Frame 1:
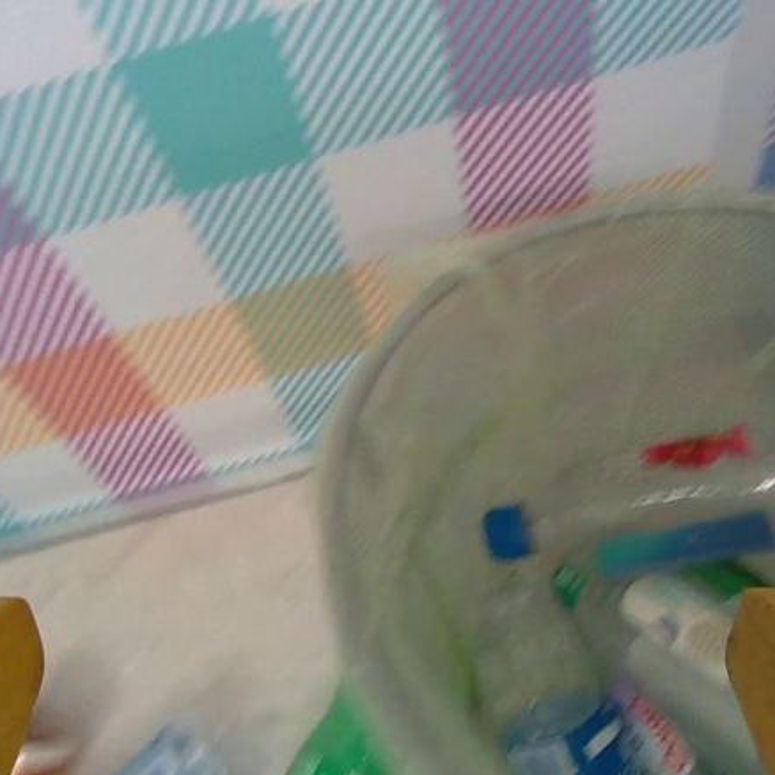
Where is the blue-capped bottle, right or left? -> right
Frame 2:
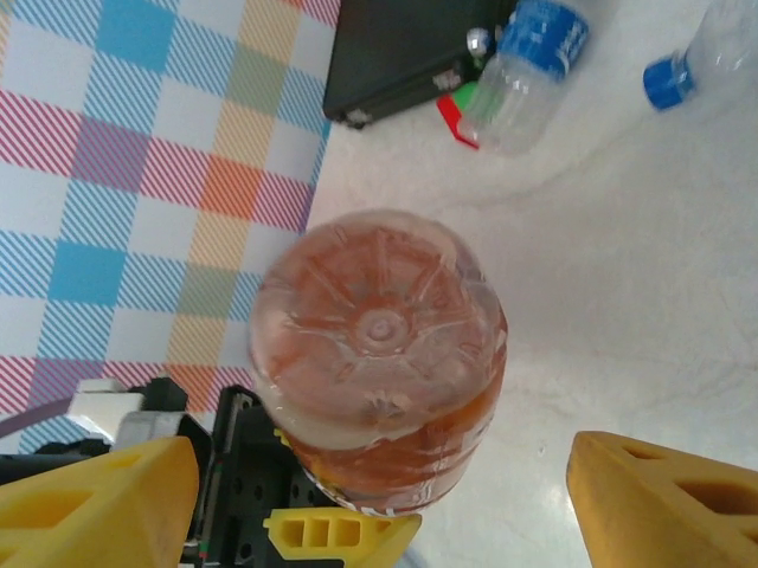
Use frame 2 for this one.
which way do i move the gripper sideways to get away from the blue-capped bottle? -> left
